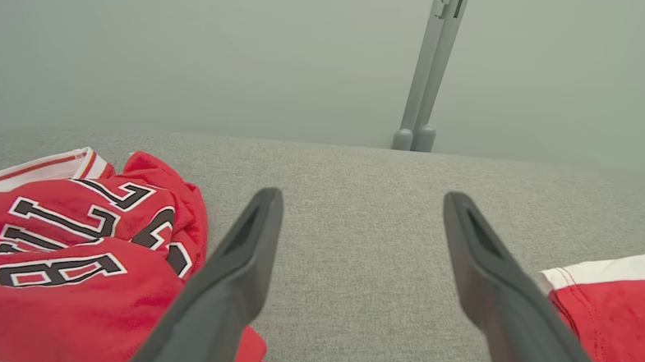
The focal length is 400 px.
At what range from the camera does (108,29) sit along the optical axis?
25.36 inches

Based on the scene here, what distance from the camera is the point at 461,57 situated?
73.9cm

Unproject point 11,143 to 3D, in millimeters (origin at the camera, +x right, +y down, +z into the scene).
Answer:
(-316, -39, 420)

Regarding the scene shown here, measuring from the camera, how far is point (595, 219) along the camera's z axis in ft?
1.330

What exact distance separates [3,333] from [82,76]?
1.950 ft

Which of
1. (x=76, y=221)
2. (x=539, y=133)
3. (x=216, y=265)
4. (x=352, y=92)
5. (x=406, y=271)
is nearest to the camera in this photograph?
(x=216, y=265)

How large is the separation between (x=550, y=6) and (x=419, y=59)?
0.836 ft

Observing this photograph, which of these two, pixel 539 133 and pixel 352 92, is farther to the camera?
pixel 539 133

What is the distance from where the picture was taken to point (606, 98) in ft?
2.695

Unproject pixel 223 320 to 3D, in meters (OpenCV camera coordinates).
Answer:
(-0.017, 0.024, 0.071)

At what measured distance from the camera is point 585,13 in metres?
0.704

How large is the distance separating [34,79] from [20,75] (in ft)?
0.070

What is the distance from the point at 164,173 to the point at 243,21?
423 mm

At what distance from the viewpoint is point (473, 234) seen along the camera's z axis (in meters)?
0.085

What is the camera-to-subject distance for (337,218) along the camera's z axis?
1.160ft

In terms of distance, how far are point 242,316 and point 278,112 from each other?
0.701 m

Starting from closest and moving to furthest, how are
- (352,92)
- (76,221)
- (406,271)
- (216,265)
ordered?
1. (216,265)
2. (76,221)
3. (406,271)
4. (352,92)

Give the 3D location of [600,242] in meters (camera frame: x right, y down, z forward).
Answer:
(0.273, 0.060, 0.371)

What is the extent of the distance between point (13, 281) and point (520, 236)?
38.1cm

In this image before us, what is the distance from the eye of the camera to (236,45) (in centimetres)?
67.8

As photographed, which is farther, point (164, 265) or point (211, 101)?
point (211, 101)

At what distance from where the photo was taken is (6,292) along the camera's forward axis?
0.691ft
